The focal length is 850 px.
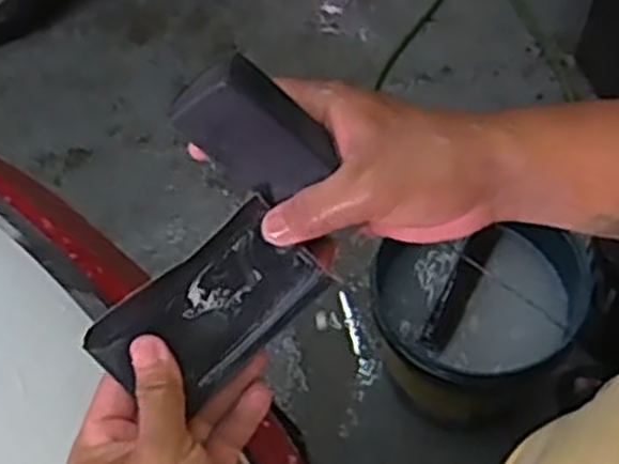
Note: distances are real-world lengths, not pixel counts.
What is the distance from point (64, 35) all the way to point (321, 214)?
1.731 m

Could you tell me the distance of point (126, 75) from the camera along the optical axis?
1.920 metres

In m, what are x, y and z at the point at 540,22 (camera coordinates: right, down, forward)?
(0.515, -0.467, 1.908)

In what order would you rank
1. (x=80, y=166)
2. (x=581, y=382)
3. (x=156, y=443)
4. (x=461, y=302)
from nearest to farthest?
1. (x=156, y=443)
2. (x=461, y=302)
3. (x=581, y=382)
4. (x=80, y=166)

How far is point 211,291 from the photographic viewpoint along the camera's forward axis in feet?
1.418

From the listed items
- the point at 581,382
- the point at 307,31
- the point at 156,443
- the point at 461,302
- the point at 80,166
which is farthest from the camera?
the point at 307,31

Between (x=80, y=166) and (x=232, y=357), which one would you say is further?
(x=80, y=166)

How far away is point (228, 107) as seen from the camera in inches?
15.47

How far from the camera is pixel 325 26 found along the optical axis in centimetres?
189.0

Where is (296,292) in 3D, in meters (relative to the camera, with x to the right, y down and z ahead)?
(-0.007, 0.031, 0.439)

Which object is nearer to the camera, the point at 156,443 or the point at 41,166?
the point at 156,443

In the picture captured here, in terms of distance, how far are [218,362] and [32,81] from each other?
1708mm

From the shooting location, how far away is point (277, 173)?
42.2cm

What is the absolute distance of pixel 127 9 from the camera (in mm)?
1985

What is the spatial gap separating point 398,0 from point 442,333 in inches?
37.23

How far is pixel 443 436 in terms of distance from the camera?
1441 mm

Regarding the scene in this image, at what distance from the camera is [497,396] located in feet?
4.148

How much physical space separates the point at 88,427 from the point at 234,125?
6.42 inches

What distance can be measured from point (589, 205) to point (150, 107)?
150.0cm

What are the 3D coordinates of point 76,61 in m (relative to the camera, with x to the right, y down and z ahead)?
(-0.542, -0.396, 1.968)

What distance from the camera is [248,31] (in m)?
1.901

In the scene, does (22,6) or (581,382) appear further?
(22,6)
